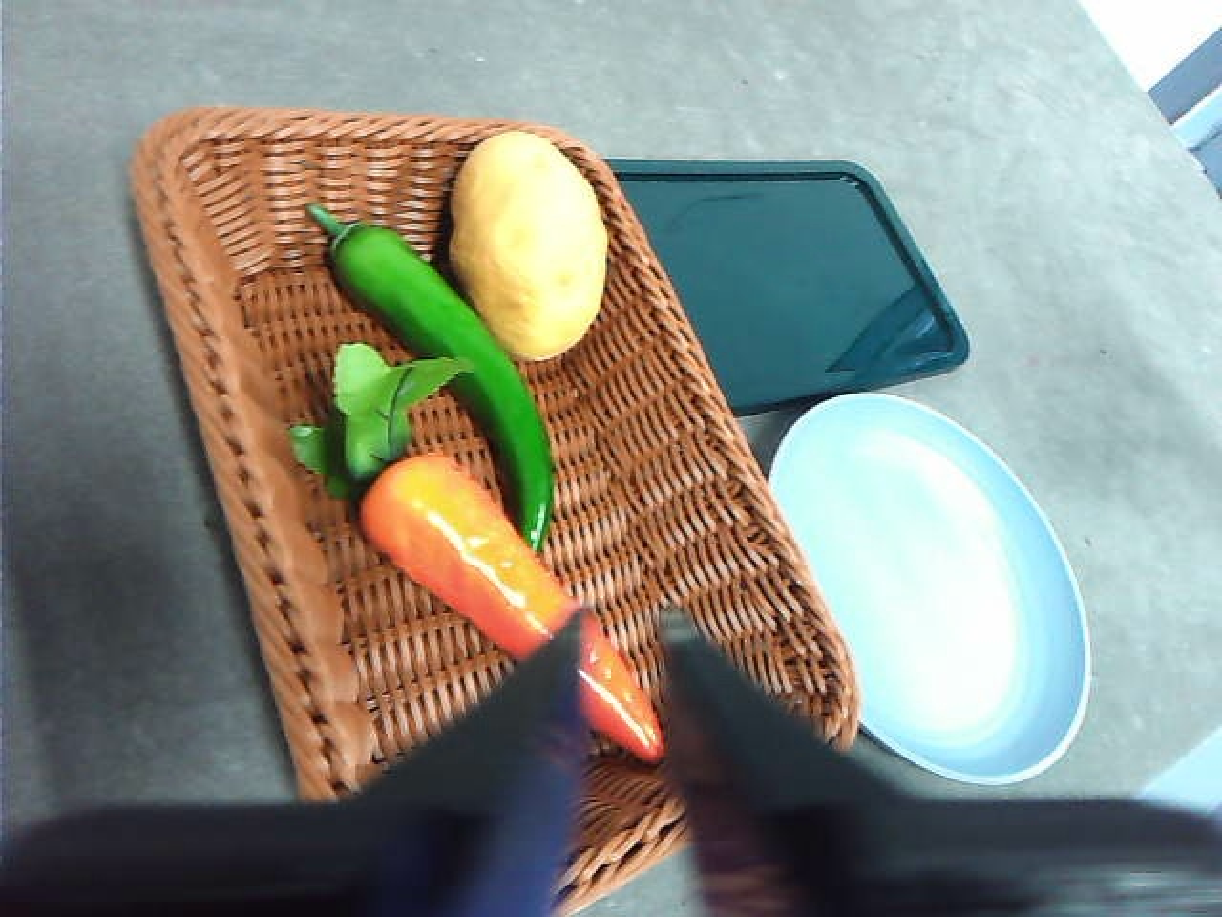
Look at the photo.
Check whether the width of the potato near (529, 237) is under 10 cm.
yes
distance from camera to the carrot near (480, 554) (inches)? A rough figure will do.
12
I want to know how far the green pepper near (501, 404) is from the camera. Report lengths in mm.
338
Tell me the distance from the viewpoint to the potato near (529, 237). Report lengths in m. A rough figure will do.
0.34
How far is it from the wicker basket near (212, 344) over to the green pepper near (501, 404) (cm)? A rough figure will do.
11
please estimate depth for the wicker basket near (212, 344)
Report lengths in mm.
269
